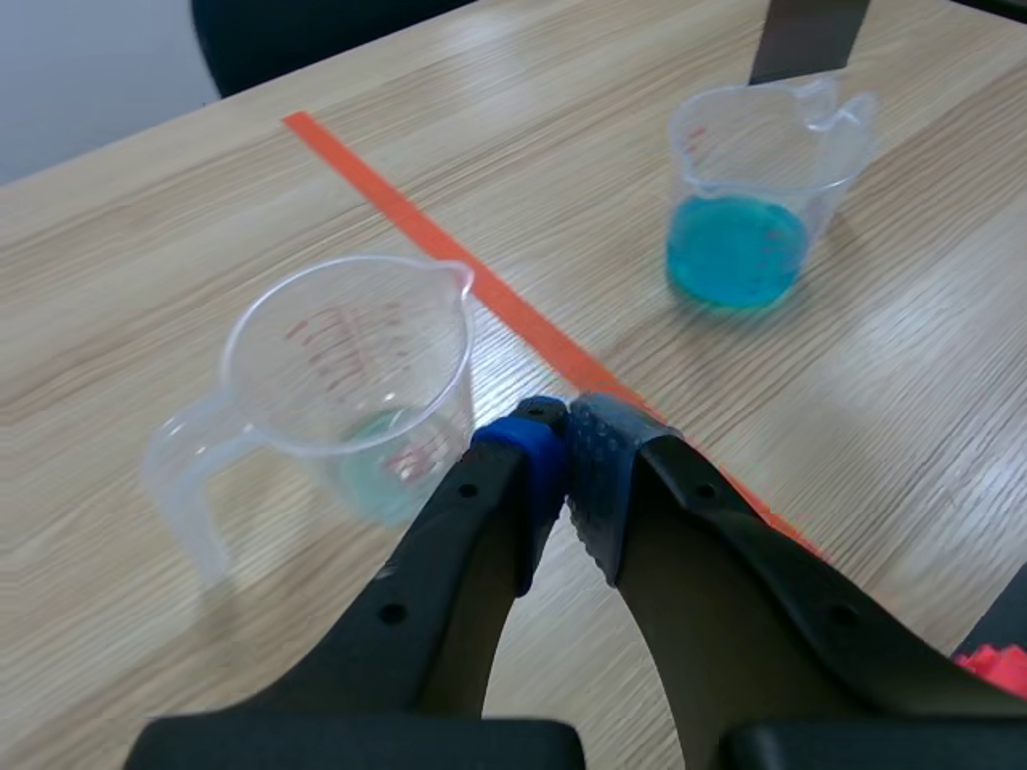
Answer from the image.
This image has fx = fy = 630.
Input: Do you know how wide the liquid @ (735,249) is, in m? Answer in JSON.
Output: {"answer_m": 0.069}
